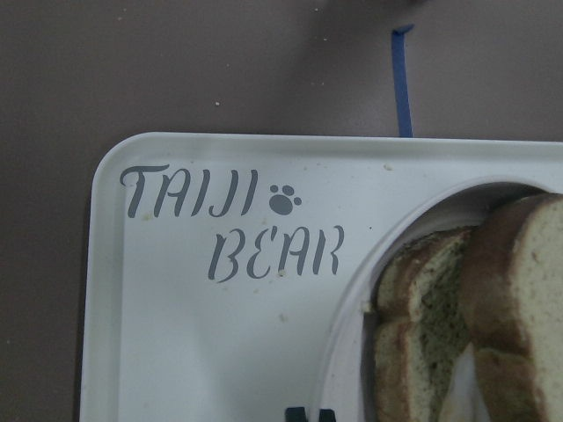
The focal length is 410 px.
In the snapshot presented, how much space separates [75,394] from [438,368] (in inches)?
6.95

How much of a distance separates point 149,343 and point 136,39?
0.609 feet

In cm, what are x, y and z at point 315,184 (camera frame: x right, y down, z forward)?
(2.1, -1.8, 25.5)

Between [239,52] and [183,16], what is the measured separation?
4.4cm

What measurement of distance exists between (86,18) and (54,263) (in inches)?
6.04

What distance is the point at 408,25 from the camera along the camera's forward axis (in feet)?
0.993

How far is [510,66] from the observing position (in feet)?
1.020

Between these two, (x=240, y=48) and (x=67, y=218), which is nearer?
(x=67, y=218)

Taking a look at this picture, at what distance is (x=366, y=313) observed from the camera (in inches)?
6.51

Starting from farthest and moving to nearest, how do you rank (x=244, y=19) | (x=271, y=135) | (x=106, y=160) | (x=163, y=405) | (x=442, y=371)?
1. (x=244, y=19)
2. (x=271, y=135)
3. (x=106, y=160)
4. (x=163, y=405)
5. (x=442, y=371)

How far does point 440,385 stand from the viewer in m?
0.152

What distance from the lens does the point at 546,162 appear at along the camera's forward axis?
0.297 metres

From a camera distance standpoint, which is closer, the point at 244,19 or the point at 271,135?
the point at 271,135

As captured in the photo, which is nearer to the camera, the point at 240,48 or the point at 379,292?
the point at 379,292

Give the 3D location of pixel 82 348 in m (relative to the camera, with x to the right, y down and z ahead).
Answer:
(-0.105, 0.072, 0.215)

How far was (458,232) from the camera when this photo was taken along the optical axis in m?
0.170

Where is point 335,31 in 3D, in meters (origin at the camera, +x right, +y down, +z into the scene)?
(0.038, -0.128, 0.288)

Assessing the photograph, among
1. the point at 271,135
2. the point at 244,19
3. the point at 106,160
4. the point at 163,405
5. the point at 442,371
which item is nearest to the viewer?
the point at 442,371

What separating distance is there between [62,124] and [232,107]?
0.327 feet

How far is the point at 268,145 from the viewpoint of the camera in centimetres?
25.4

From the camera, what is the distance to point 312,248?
0.244m

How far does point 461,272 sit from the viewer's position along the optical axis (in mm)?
162

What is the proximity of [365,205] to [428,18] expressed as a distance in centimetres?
16.2
